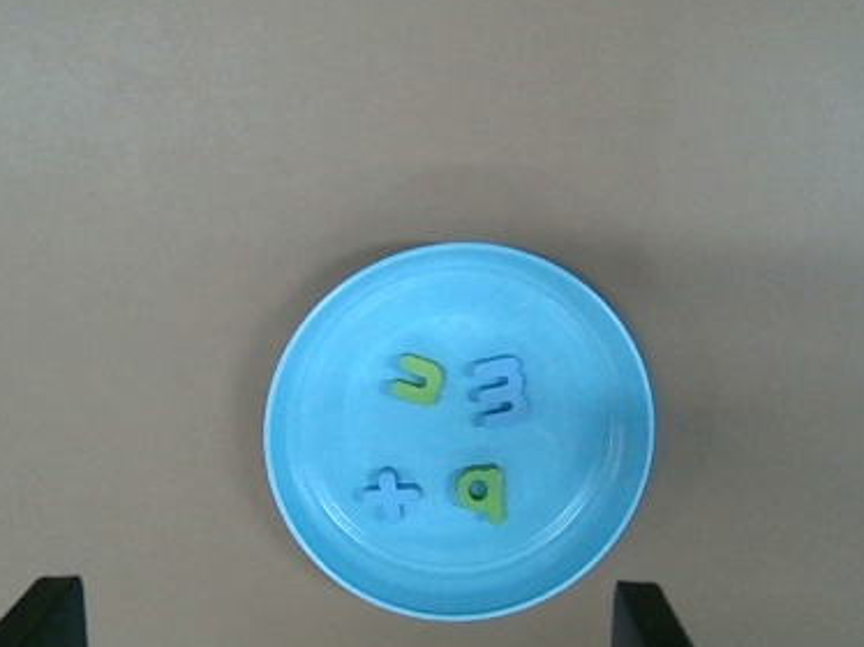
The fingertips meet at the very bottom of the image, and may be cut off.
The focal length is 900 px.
Q1. Would the gripper still be short of the blue plate at [460, 417] after advancing 40 cm in the direction it points? Format: JSON
A1. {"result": false}

Q2. Is the blue plate at [460, 417] positioned to the left or right of the gripper in this frame? Format: JSON
A2. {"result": "right"}

